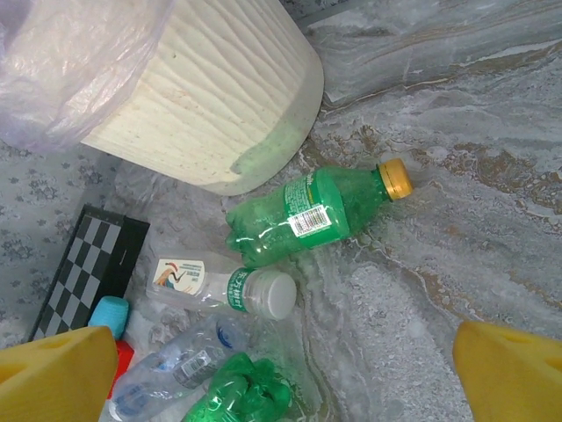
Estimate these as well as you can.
Pulling a blind down over this picture from the top, which disappears first: the green bottle at 320,208 or the small white-labelled bottle at 194,280?
the green bottle
Which of the yellow-orange cap at 395,176 or the small white-labelled bottle at 194,280 would leave less free room in a box after being packed?
the small white-labelled bottle
If a tool must reach the small white-labelled bottle at 194,280 from the side not facing the yellow-orange cap at 395,176, is that right or left, from the camera's view?
left
Would nudging the yellow-orange cap at 395,176 leftward in the camera's view give it more room from the small white-labelled bottle at 194,280?
no
Turn the image a quarter turn anticlockwise: which of the small white-labelled bottle at 194,280 or the yellow-orange cap at 395,176 is then nearer the right-hand edge?
the small white-labelled bottle
